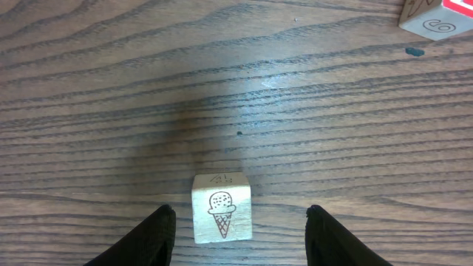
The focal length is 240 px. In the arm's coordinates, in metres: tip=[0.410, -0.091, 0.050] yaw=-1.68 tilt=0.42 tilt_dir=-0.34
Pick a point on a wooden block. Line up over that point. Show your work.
Wooden block: pixel (220, 189)
Where the gripper would land: (230, 197)
Gap right in the image ≈ -0.005 m
Gap up in the image ≈ 0.005 m
Image right, in the arm's axes = (cos(yaw), sin(yaw)) = (cos(-1.68), sin(-1.68)) = (-0.109, -0.994)
Image up, in the arm's axes = (-sin(yaw), cos(yaw)) = (0.994, -0.109)
Move = gap right × image right + gap up × image up = -0.005 × (-0.109, -0.994) + 0.005 × (0.994, -0.109) = (0.006, 0.004) m
Goal = tip + move = (0.410, -0.091) + (0.006, 0.004) = (0.416, -0.087) m
Distance to move = √(0.006² + 0.004²) = 0.007 m
Lined up before moving (within 0.02 m)? 0.007 < 0.02, so yes
